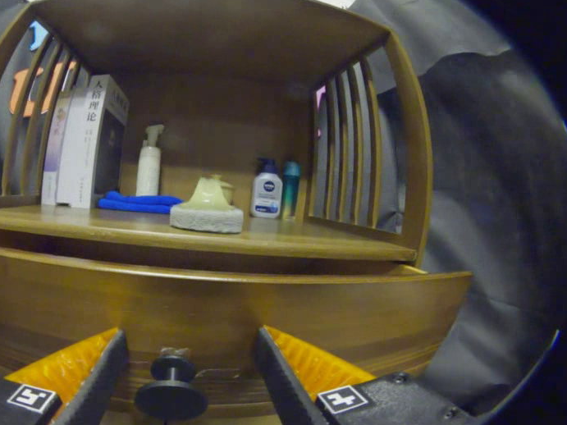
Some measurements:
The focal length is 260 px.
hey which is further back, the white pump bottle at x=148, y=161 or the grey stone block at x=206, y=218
the white pump bottle
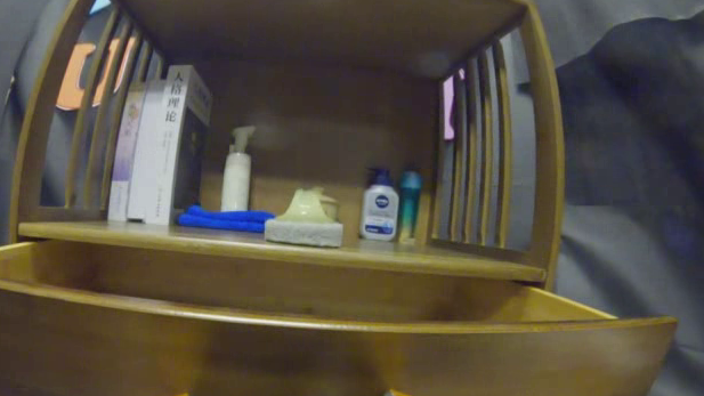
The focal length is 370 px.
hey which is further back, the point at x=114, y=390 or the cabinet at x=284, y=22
the cabinet at x=284, y=22
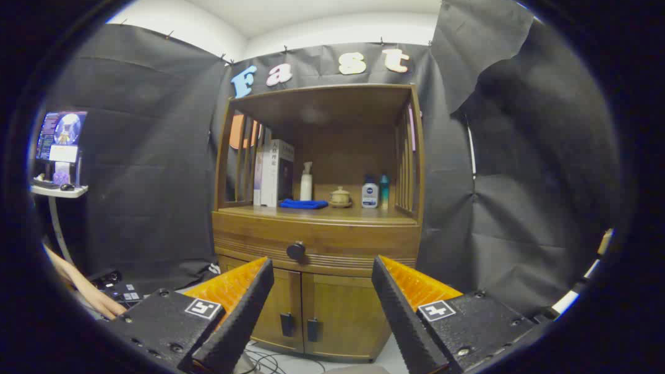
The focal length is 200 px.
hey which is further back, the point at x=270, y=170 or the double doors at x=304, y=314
the point at x=270, y=170
